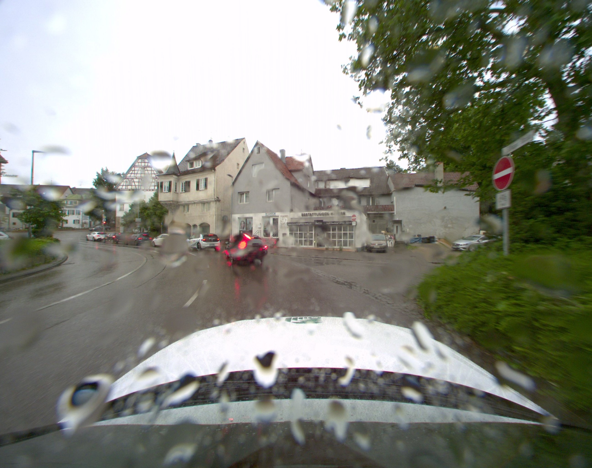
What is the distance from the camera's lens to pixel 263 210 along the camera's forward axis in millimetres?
24223

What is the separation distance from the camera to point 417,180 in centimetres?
2807

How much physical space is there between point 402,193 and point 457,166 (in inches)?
927

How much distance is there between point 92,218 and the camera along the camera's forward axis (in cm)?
6515

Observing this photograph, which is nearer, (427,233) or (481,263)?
(481,263)

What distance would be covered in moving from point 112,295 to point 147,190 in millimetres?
56986

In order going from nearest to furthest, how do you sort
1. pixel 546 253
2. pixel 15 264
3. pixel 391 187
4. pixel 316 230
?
pixel 546 253 → pixel 15 264 → pixel 316 230 → pixel 391 187

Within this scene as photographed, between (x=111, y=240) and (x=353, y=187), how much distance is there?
34472 mm

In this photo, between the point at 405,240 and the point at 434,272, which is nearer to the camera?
the point at 434,272

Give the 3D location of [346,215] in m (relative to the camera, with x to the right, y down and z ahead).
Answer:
(4.25, -1.55, 20.53)

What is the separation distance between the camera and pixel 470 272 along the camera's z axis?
12.2 ft

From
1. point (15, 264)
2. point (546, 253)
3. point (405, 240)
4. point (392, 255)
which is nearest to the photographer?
point (546, 253)

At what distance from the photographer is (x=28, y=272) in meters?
9.28

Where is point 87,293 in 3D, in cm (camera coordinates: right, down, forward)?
(-590, 166, 614)

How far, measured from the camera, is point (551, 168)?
4.33m

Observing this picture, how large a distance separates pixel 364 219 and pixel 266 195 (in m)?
10.9

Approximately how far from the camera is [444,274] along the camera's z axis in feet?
12.8

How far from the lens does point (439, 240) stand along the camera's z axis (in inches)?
1048

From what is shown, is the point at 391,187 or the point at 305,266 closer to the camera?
the point at 305,266

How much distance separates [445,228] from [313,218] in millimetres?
16542

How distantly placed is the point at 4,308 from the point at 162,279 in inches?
274

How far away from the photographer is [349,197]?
101ft

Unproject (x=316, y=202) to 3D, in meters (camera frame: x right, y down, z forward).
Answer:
(2.37, -4.26, 31.76)
